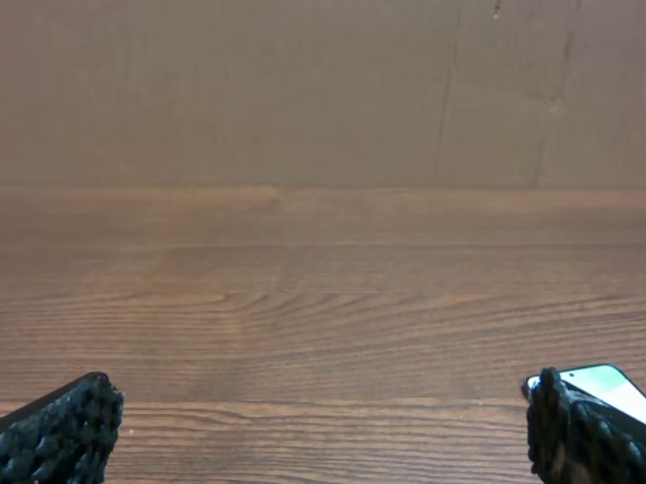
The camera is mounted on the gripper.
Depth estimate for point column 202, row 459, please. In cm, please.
27
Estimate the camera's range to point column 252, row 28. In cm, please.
54
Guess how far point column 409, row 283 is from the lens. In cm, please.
43
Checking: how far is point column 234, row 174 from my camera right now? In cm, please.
62
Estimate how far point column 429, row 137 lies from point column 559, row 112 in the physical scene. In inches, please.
7
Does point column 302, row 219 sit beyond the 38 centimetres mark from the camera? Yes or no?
Yes.
